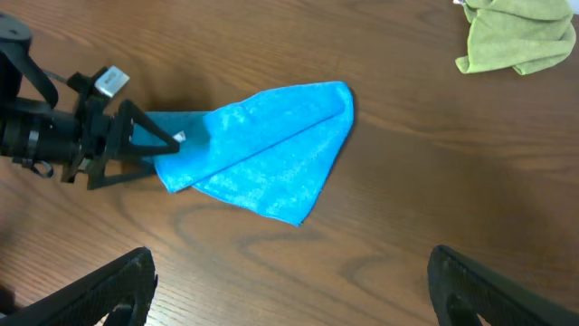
The camera's distance to the surface at (225, 300) comes out to 35 cm.
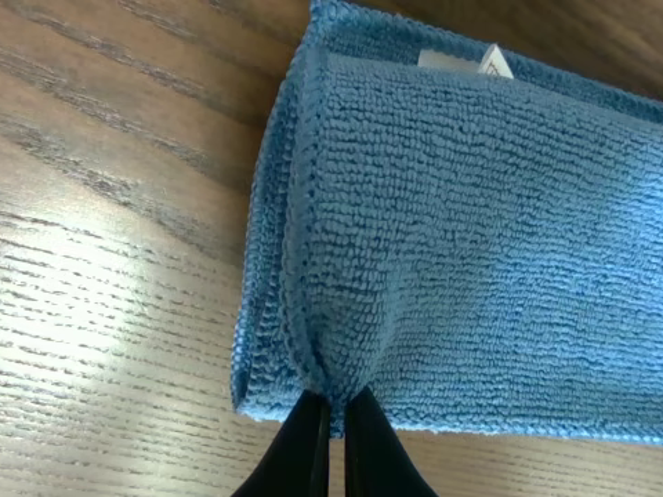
The camera's distance to the surface at (25, 210) comes out to 11 cm.
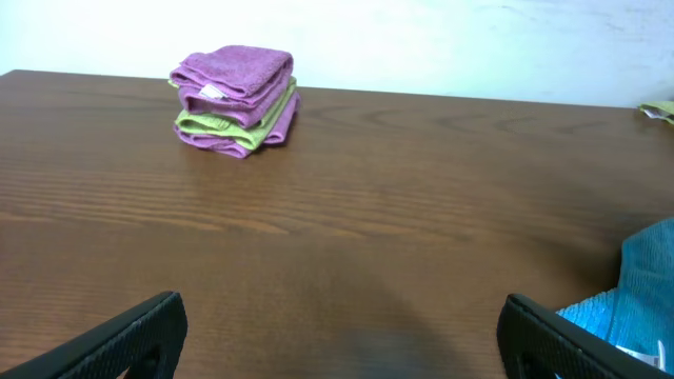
The camera's distance to the surface at (270, 158) comes out to 42 cm.
